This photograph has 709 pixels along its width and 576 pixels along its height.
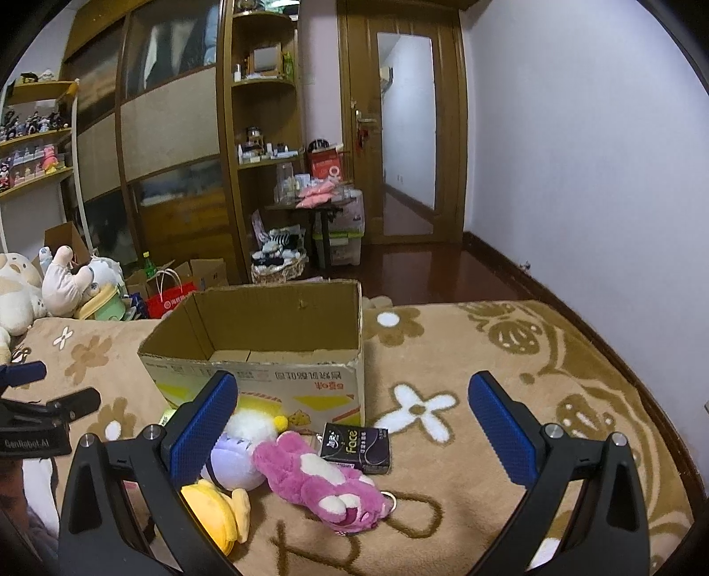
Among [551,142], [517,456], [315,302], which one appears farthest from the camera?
[551,142]

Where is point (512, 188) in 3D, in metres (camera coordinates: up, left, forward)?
(0.634, -0.957, 1.362)

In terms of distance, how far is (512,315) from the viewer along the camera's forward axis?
41.2 cm

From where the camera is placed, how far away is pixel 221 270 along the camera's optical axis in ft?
3.817

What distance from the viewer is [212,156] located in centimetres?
105.9

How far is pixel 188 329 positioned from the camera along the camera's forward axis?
32.3 cm

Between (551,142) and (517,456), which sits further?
(551,142)

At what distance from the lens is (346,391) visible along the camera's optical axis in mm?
225

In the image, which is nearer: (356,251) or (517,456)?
(517,456)

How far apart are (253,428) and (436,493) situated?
179 millimetres

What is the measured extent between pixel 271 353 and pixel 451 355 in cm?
25.3

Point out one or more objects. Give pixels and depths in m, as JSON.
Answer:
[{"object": "black tissue pack", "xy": [357, 447], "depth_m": 0.221}, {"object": "open cardboard box", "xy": [266, 355], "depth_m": 0.377}]

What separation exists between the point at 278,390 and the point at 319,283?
14.6 centimetres

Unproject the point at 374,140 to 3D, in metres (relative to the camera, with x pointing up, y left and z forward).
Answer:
(1.024, -0.139, 1.620)

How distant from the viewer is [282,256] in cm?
128.6

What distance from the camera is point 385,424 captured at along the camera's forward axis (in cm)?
26.8

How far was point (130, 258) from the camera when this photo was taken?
1.318 meters

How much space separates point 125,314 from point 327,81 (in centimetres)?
173.4
